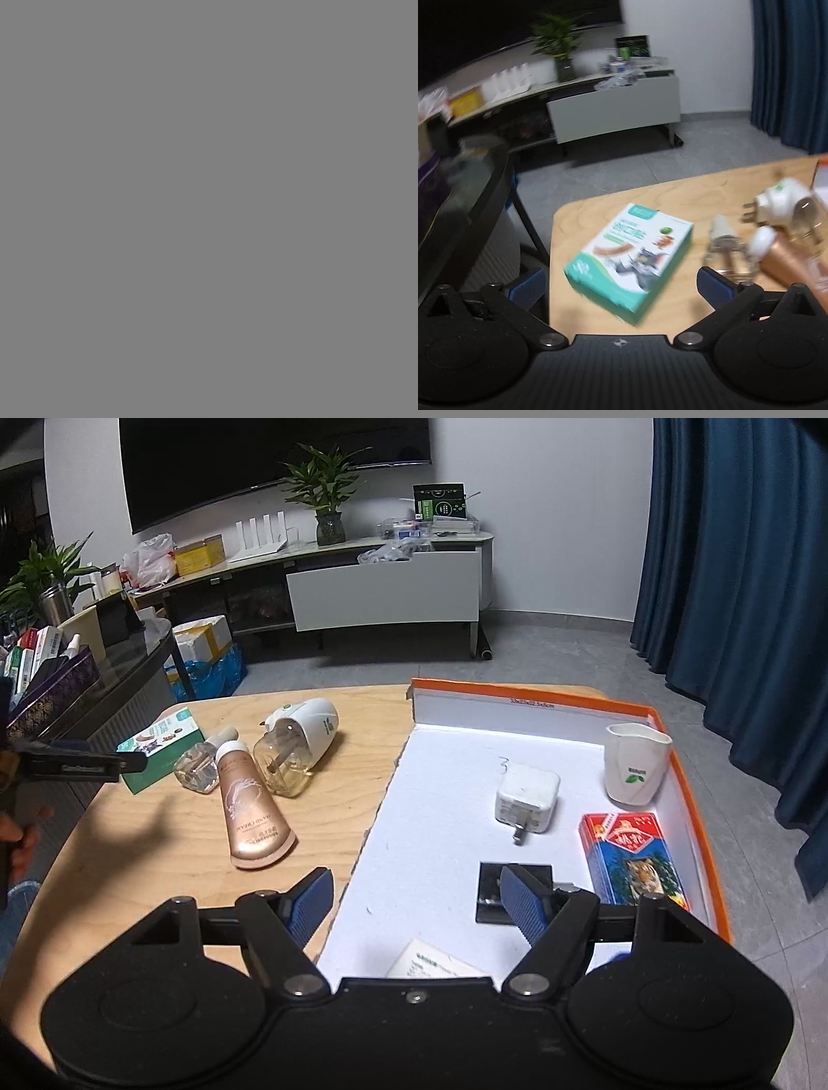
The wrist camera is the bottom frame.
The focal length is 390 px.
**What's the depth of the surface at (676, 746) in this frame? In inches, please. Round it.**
~37 in

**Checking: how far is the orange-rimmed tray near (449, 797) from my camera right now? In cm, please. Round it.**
~29 cm

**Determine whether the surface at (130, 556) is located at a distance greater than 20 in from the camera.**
Yes

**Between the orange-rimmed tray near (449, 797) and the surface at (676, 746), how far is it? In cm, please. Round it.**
~97 cm

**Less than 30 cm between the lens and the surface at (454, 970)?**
Yes

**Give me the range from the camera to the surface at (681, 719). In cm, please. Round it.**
~102 cm

